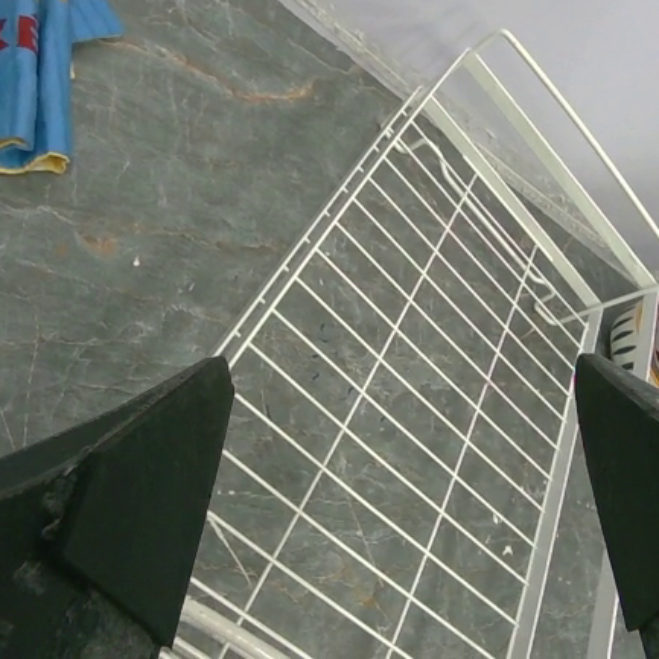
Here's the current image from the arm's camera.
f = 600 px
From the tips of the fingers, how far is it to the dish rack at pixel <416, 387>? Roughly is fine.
30 centimeters.
